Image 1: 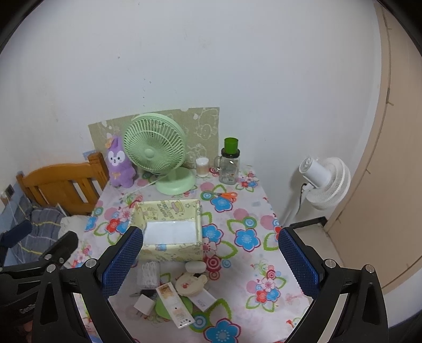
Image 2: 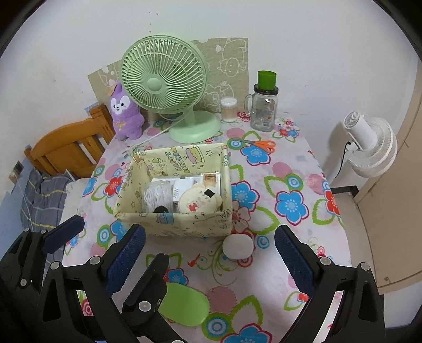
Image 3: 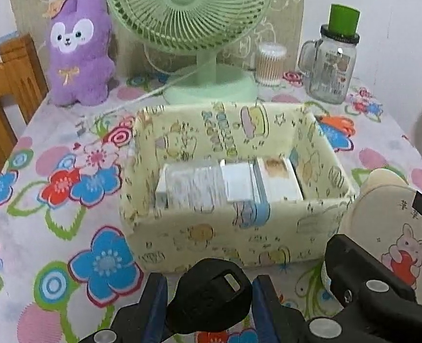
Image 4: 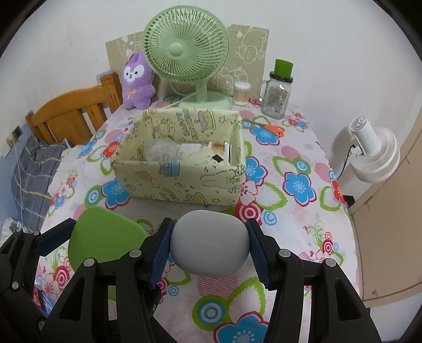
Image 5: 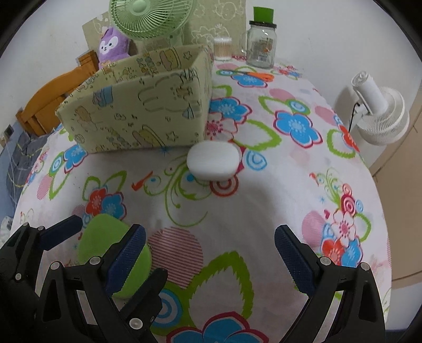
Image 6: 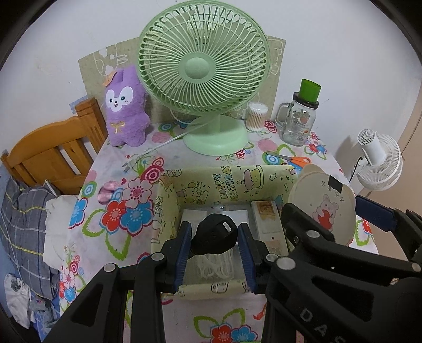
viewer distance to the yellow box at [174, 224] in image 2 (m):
0.241
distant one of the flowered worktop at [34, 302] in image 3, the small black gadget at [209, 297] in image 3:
flowered worktop
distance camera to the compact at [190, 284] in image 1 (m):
0.324
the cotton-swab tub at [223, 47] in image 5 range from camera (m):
0.354
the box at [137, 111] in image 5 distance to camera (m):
0.142
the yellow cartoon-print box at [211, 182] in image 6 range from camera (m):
0.231
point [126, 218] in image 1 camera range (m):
0.524
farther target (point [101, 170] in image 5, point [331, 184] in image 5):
point [101, 170] in image 5
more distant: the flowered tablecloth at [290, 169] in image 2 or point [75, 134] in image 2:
point [75, 134] in image 2
